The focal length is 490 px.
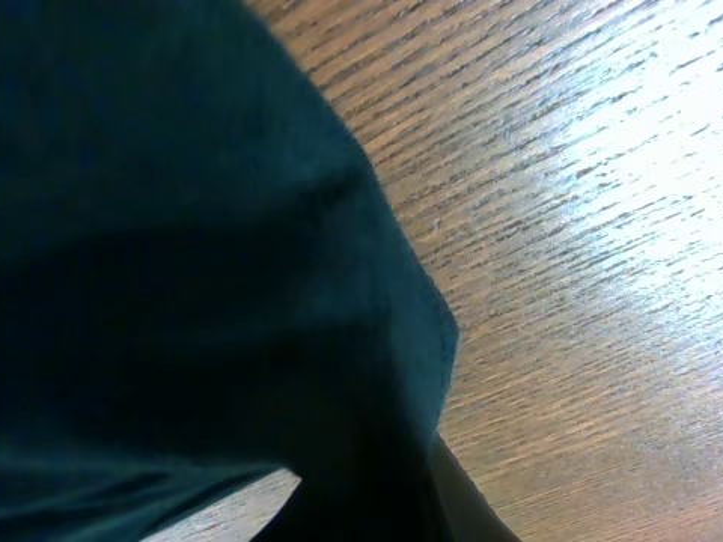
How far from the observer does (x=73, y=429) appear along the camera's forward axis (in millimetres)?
101

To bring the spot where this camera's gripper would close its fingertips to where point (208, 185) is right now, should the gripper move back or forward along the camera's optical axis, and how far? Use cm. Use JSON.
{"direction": "back", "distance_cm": 2.0}

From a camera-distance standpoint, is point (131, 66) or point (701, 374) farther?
point (701, 374)

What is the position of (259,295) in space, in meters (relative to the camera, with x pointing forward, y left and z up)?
(0.085, 0.017, -0.004)

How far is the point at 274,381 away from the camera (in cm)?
9.6

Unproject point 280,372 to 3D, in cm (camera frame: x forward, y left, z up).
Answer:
(9.4, 1.5, -1.9)

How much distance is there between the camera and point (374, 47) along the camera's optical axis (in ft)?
0.21

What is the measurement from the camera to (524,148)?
2.88 inches

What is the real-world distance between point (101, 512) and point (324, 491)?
8.2 centimetres

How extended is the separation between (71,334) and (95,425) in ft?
0.07

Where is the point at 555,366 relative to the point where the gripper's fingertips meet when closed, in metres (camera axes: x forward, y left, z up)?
(0.003, -0.035, 0.015)

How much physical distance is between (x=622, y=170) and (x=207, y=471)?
0.10 m

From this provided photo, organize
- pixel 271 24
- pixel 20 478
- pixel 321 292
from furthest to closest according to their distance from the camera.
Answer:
pixel 20 478, pixel 321 292, pixel 271 24

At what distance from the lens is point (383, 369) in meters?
0.09

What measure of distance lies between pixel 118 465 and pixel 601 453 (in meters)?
0.11

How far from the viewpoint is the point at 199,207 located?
0.08 m

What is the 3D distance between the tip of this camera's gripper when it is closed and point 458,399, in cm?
1.9

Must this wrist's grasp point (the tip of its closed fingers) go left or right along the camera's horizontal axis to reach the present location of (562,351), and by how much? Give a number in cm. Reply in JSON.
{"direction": "right", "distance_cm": 3.6}

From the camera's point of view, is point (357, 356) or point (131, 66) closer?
point (131, 66)

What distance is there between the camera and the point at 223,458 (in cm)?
10.7

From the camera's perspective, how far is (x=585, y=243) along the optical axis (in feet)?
0.27

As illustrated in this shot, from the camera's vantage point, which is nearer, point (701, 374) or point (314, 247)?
point (314, 247)

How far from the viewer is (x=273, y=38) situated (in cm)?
6.5

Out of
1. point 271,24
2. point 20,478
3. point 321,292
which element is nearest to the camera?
point 271,24

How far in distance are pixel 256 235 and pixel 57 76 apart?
0.03 meters

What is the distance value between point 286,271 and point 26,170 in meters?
0.04

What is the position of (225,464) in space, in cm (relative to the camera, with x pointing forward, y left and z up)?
(10.8, 3.0, -4.2)
